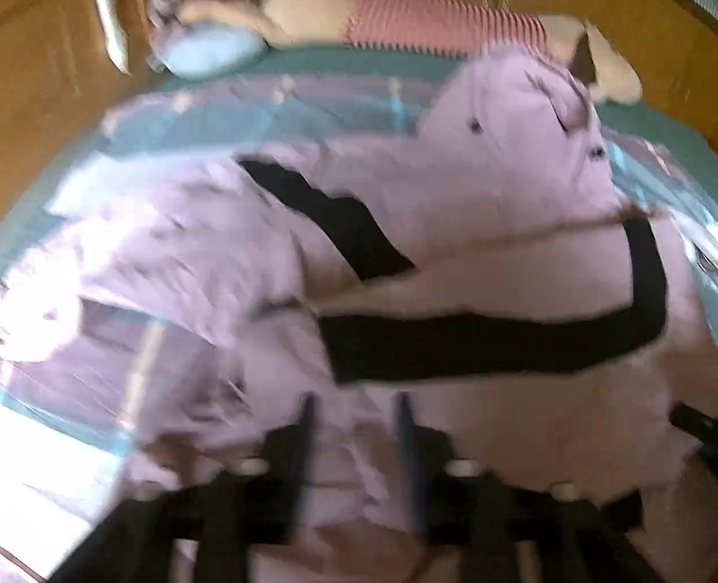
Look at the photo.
What's the range from the camera to the long plush toy at <411, 24>? (Unit: m) Number only.

0.711

Can you see a large lilac jacket? Write 1 for yes and 0 for no.

1

Estimate the distance between the camera and pixel <147, 451>. (Unit: m) Number only.

0.155

ok so pixel <621, 234> and pixel <346, 36>, which one is further away from the camera in this shot

pixel <346, 36>

